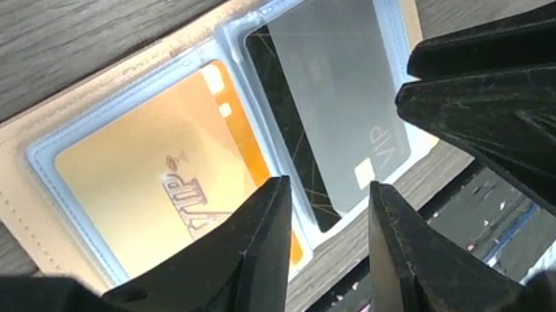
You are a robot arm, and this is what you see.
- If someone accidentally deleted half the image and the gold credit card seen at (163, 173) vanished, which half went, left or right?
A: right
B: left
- B
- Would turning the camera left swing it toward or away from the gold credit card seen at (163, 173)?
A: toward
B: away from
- A
